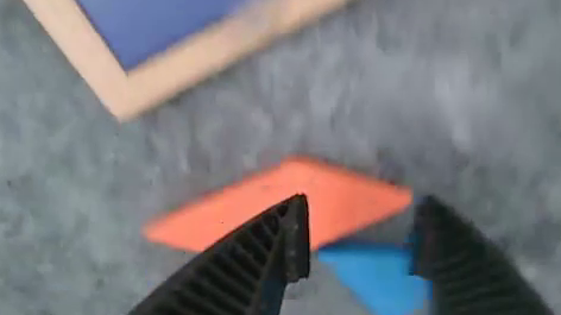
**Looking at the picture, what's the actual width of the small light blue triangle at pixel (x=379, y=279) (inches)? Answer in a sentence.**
The true width of the small light blue triangle at pixel (x=379, y=279) is 0.9 in.

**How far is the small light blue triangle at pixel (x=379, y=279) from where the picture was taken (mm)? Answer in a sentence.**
The small light blue triangle at pixel (x=379, y=279) has a depth from the camera of 168 mm.

